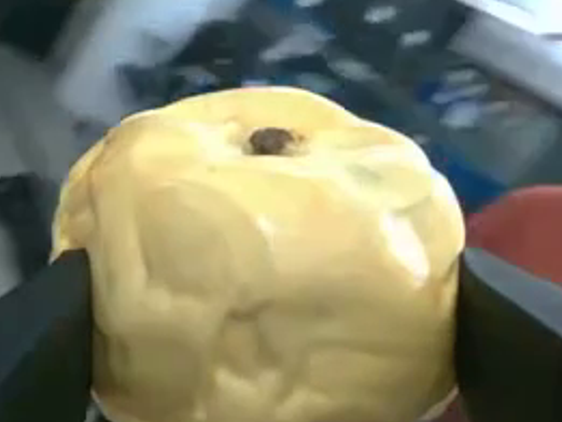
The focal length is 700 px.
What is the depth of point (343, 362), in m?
0.095
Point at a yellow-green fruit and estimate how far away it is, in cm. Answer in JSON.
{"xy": [261, 218], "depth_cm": 9.4}
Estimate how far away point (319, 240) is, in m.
0.093
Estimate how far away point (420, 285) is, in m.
0.095
